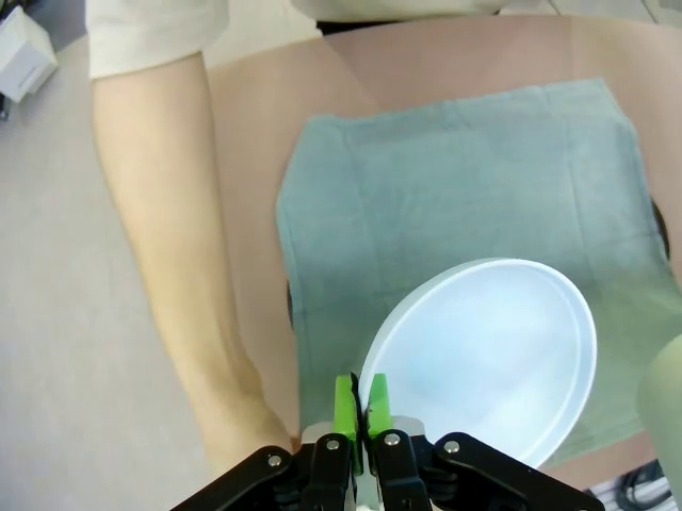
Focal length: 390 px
the pale blue bowl at [489, 357] distance to camera	16.4 cm
the spot at [110, 104] or the spot at [288, 211] farther away	the spot at [288, 211]
Distance (the spot at [552, 26], the spot at [505, 311])	41.0 cm
closer one (the spot at [87, 465], the spot at [548, 422])	the spot at [548, 422]
depth of the spot at [552, 26]	35.6 cm
